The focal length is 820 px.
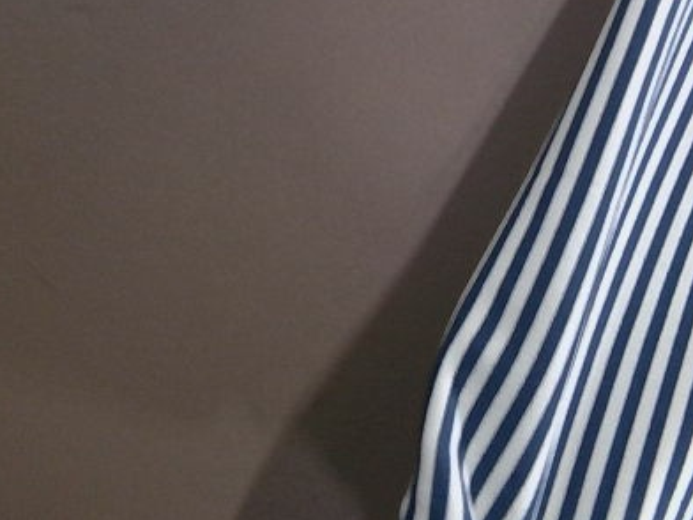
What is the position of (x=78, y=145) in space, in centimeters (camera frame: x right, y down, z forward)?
(-6.5, -2.8, 20.5)

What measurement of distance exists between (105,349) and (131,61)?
0.071m

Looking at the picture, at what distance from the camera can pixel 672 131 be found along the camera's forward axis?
204mm

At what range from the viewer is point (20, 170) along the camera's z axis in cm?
20.5

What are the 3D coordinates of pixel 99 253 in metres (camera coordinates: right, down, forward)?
(-0.060, -0.002, 0.205)

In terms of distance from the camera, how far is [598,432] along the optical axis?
0.670 feet

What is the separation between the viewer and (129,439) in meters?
0.206

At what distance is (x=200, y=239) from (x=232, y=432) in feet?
0.156

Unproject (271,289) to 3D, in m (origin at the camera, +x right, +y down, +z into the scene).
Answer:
(-0.018, 0.007, 0.205)

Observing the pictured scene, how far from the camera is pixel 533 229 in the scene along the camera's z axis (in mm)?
201

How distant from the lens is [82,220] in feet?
0.672

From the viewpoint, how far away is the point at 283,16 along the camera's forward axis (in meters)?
0.204

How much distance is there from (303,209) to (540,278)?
0.200 ft

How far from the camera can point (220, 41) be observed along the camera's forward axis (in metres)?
0.204

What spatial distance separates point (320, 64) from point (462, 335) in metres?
0.076

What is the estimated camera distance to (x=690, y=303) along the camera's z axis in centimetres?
20.4

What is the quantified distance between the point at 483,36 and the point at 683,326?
89 millimetres

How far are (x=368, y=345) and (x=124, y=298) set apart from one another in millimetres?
60
